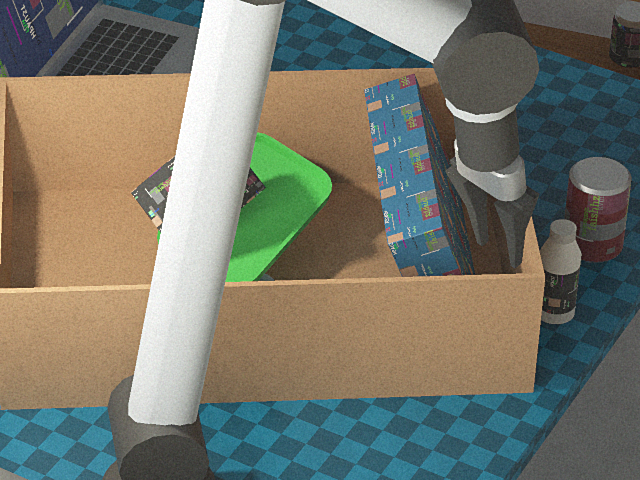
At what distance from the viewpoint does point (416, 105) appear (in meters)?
3.024

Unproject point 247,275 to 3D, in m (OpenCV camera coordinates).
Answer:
(-0.083, 0.041, 2.955)

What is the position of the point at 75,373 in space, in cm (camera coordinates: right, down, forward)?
(-27.0, 14.8, 284.6)

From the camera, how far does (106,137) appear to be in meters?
3.133

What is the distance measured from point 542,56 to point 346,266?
0.525 meters

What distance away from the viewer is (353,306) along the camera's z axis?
281.5 cm

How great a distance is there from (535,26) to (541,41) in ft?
0.165

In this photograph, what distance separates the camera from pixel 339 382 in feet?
9.463

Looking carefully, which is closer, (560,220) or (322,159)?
(560,220)

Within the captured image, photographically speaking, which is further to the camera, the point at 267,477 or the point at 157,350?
the point at 267,477

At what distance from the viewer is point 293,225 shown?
301.0 cm

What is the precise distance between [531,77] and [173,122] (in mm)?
833

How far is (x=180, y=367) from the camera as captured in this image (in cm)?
259.2

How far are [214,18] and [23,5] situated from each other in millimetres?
1006

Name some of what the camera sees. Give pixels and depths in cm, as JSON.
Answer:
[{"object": "bottle", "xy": [560, 272], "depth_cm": 296.1}, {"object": "box", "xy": [416, 184], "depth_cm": 291.5}]

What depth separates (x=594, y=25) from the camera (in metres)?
4.922

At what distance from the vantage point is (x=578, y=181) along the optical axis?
3044 mm

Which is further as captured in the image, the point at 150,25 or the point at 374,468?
the point at 150,25
